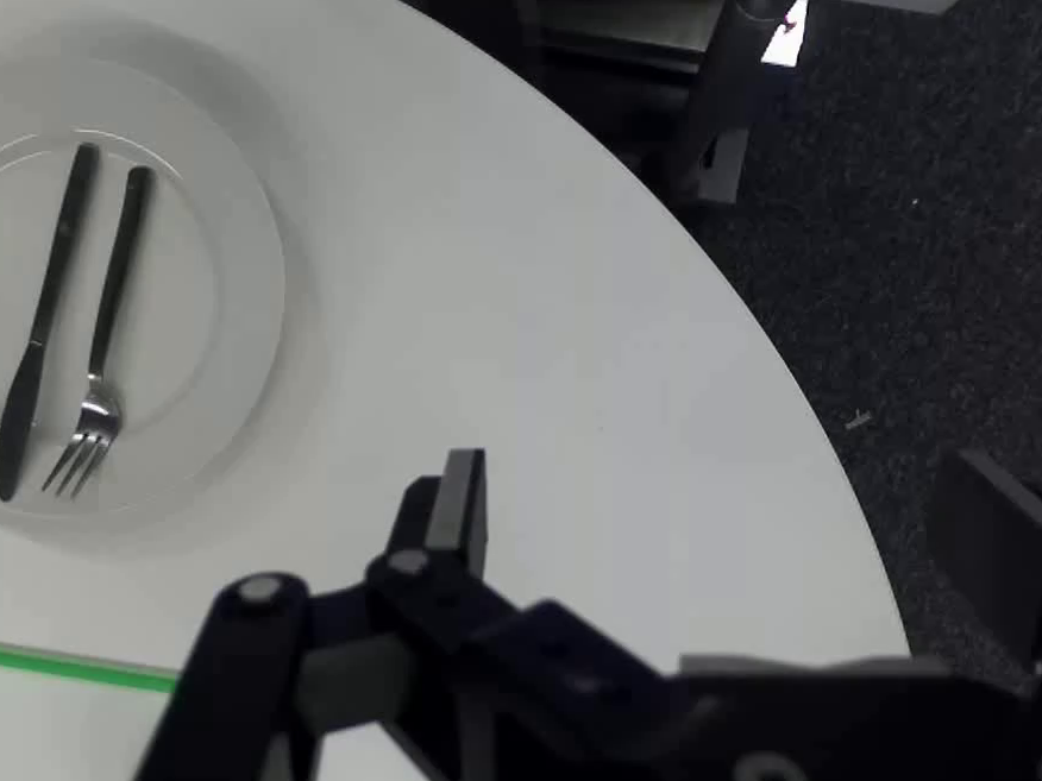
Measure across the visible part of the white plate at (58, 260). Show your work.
Physical span ≈ 25.3 cm
Opposite edges: (32, 60), (92, 512)
Span in the image = √((92 - 32)² + (512 - 60)²) = 456 px
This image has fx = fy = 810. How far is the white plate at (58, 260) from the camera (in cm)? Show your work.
Distance = focal length × physical span / span in the image = 810 × 25.3 / 456 = 44.9 cm
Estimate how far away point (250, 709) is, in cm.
8.6
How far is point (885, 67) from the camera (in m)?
1.13
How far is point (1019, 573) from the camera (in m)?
0.13
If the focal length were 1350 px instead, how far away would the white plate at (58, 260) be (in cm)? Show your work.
Distance = focal length × physical span / span in the image = 1350 × 25.3 / 456 = 74.9 cm
